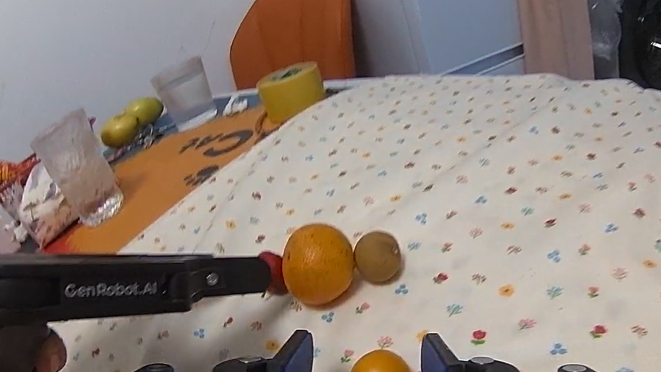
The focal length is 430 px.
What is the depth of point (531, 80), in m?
0.408
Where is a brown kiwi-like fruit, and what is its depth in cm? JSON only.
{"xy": [377, 254], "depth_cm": 22.6}
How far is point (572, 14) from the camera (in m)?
0.965
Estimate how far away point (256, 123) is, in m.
0.519
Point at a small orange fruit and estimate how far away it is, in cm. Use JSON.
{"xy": [317, 267], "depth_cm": 21.3}
